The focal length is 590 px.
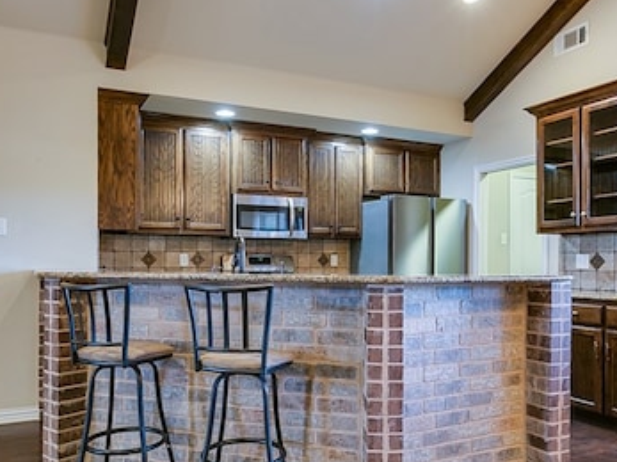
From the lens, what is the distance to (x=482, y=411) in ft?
9.48

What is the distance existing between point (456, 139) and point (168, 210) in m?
2.86

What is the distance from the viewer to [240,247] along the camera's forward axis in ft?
18.0

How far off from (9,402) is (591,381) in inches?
156

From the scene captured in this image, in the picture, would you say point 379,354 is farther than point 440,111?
No

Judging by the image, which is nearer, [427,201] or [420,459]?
[420,459]

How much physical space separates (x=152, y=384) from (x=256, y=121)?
2971 millimetres

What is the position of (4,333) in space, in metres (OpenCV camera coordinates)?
(-2.05, 0.70, 4.00)

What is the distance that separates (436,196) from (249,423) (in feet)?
13.2

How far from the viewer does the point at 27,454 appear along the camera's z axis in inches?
130

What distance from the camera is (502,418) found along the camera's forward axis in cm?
295

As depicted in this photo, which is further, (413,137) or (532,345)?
(413,137)

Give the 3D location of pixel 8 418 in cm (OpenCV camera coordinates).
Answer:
(-204, 128, 397)

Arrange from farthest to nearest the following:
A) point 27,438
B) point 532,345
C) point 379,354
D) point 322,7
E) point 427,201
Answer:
point 427,201 → point 322,7 → point 27,438 → point 532,345 → point 379,354

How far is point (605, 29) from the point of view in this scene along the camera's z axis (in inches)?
180

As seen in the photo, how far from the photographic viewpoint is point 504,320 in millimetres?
2984

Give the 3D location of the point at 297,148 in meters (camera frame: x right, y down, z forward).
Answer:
(-0.09, -0.76, 5.60)

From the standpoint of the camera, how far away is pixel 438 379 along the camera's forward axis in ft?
9.05

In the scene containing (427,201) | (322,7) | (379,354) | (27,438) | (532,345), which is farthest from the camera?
(427,201)

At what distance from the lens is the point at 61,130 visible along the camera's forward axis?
4263 millimetres

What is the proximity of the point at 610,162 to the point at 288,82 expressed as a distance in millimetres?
2555

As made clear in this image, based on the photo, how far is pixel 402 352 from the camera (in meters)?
2.45

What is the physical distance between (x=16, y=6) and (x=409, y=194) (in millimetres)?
3763
